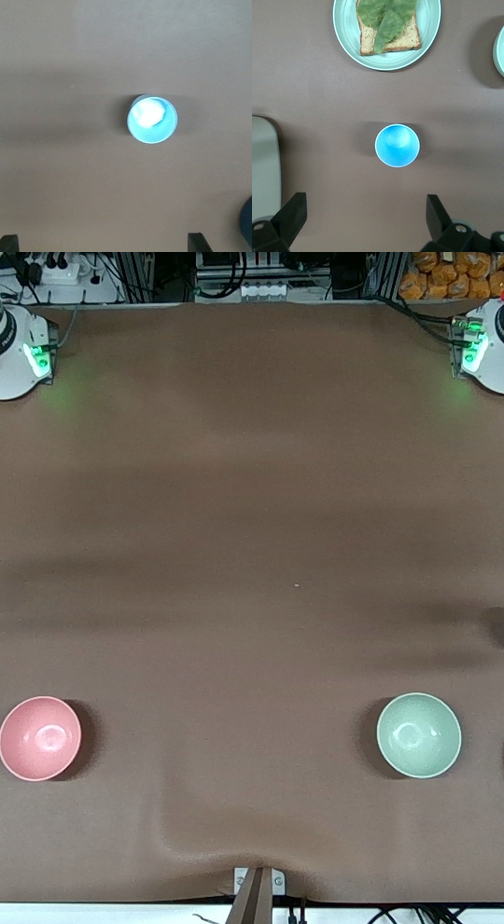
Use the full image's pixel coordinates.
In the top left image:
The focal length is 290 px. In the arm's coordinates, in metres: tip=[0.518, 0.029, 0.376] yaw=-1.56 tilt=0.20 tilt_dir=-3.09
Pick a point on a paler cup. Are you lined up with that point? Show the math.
Paler cup: pixel (152, 119)
Spot straight below the gripper: (113, 101)
Offset right in the picture ~ 0.070 m
Offset up in the picture ~ -0.032 m
Picture right, in the arm's axes = (cos(yaw), sin(yaw)) = (cos(-1.56), sin(-1.56)) = (0.011, -1.000)
Picture up, in the arm's axes = (-sin(yaw), cos(yaw)) = (1.000, 0.011)
Move = offset right * picture right + offset up * picture up = 0.070 * (0.011, -1.000) + (-0.032) * (1.000, 0.011) = (-0.031, -0.070) m
Target = tip + move = (0.518, 0.029) + (-0.031, -0.070) = (0.487, -0.041) m
Distance to move = sqrt((-0.031)**2 + (-0.070)**2) = 0.077 m
Lined up (within 0.02 m)? 0.077 >= 0.02, so no
